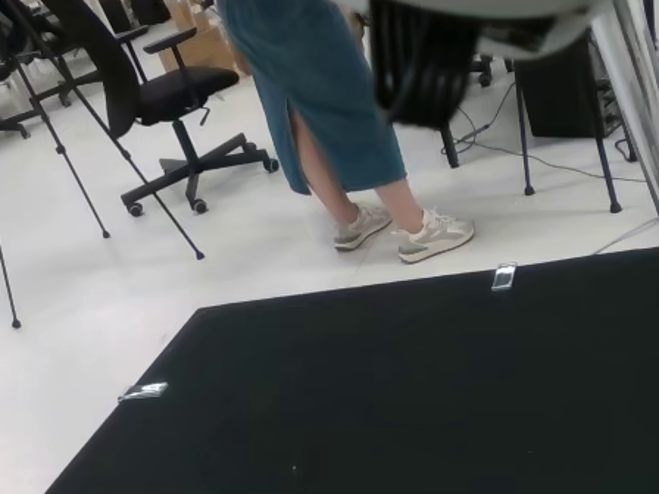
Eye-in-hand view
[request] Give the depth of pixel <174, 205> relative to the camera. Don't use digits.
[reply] three hundred sixty-nine centimetres
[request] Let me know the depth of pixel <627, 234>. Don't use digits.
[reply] two hundred thirty-three centimetres
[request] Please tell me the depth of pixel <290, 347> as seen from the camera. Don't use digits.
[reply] eighty-four centimetres
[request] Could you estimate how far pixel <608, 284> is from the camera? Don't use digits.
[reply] seventy-six centimetres
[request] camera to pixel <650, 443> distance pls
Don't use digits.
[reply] fifty-seven centimetres
